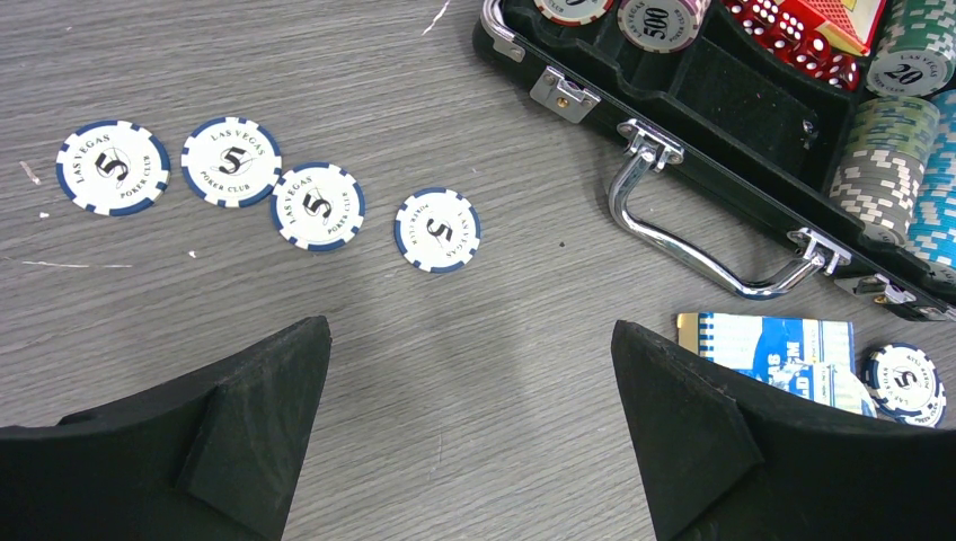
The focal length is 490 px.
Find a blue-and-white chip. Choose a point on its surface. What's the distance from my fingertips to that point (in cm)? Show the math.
Where the fingertips would meet: pixel (467, 331), depth ≈ 14.9 cm
Blue-and-white chip: pixel (230, 160), depth ≈ 20.8 cm
Forward = object depth - fingertip depth = 20.8 - 14.9 = 5.9 cm
Right of the fingertips ≈ -10.3 cm
Down from the fingertips ≈ -6.6 cm
Distance = sqrt(forward^2 + right^2 + down^2) = sqrt(5.9^2 + (-10.3)^2 + (-6.6)^2) = 13.6 cm
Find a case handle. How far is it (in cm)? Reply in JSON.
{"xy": [655, 151], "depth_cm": 22.7}
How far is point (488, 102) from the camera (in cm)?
24.2
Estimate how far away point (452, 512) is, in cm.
21.5
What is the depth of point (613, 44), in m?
0.25
